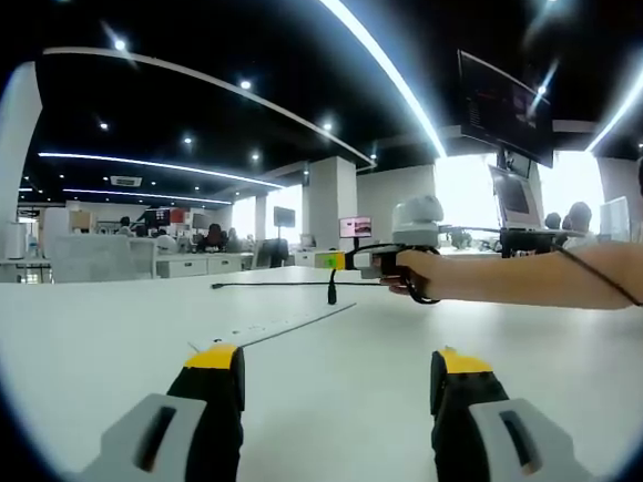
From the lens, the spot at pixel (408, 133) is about three hundred eighty centimetres away.
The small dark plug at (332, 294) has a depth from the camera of forty-two centimetres.
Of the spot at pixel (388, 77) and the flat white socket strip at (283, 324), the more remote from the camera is the spot at pixel (388, 77).
